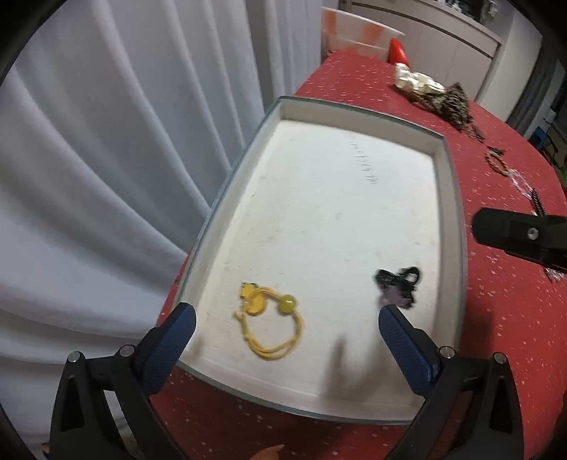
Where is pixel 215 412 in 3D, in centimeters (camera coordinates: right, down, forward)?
(-4.9, 12.0, 11.4)

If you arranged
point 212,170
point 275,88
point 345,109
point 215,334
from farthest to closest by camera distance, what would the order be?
point 275,88 → point 212,170 → point 345,109 → point 215,334

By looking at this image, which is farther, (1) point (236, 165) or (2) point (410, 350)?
(1) point (236, 165)

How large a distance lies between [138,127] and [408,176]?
0.34 meters

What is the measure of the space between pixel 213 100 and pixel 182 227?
0.27 m

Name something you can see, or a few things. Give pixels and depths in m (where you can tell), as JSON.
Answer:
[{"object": "shallow white tray", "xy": [319, 212], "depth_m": 0.167}, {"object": "yellow cord bracelet", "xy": [269, 318]}, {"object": "white curtain", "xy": [106, 177], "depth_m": 0.218}]

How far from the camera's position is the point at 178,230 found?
0.44 m

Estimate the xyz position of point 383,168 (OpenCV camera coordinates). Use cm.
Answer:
(9.2, -6.9, 18.2)

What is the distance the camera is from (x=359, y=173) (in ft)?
0.59

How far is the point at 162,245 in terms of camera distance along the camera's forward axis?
1.249 feet

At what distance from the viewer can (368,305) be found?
0.14 m

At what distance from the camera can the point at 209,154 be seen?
15.24 inches

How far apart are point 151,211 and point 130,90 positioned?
9.06 inches

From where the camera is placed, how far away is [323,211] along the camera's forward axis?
0.17 meters

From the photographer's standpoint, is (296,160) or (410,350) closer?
(410,350)

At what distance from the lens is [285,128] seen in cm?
21.0

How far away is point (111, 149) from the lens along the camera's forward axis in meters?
0.22

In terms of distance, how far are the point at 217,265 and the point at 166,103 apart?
284 millimetres
